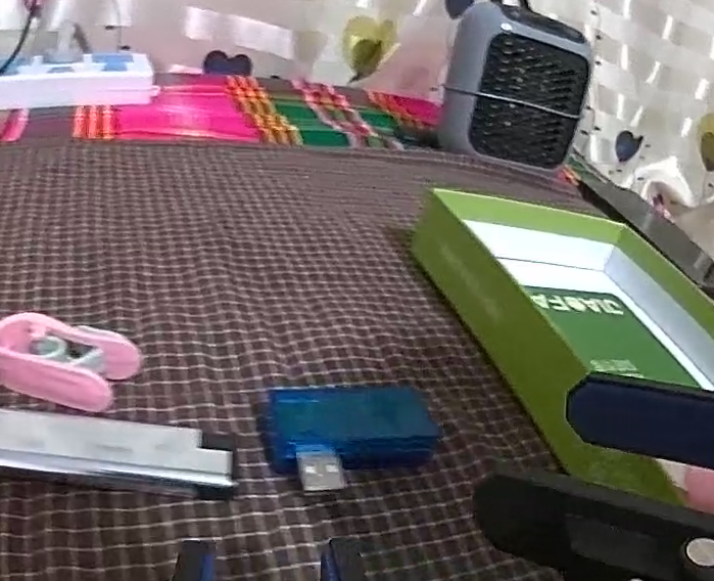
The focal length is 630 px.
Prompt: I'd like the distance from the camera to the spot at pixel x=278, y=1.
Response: About 53.4 cm.

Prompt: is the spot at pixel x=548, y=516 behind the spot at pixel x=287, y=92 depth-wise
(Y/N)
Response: N.

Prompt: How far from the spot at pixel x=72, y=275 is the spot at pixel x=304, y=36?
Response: About 40.7 cm.

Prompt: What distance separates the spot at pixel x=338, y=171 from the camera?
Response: About 40.3 cm.

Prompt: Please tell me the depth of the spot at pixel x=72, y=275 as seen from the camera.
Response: About 24.2 cm.

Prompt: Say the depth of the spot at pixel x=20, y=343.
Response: About 18.0 cm.

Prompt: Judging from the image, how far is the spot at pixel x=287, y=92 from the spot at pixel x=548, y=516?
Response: About 49.9 cm.

